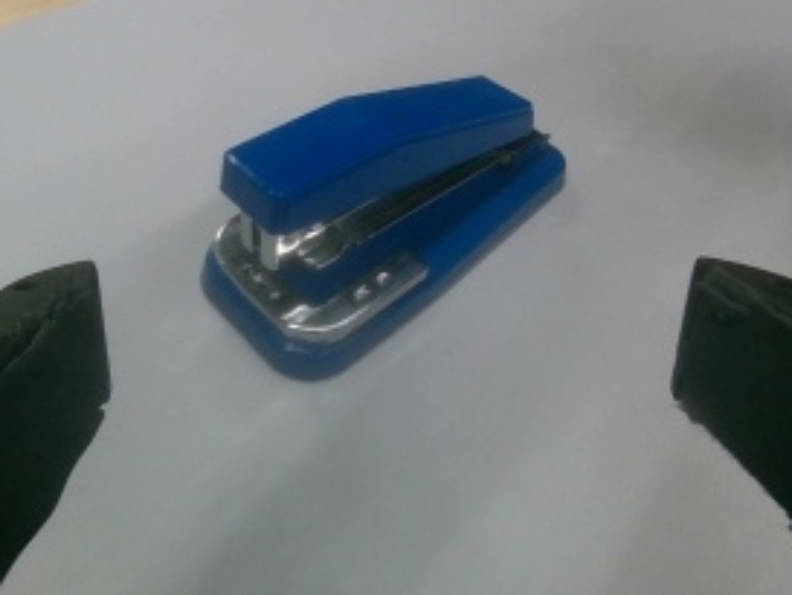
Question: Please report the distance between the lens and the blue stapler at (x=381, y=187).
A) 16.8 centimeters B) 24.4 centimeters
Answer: A)

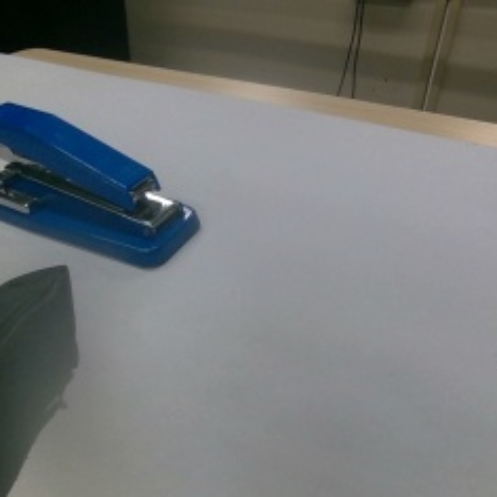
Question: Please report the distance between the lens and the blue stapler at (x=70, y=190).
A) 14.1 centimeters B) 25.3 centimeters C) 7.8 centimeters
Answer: B)

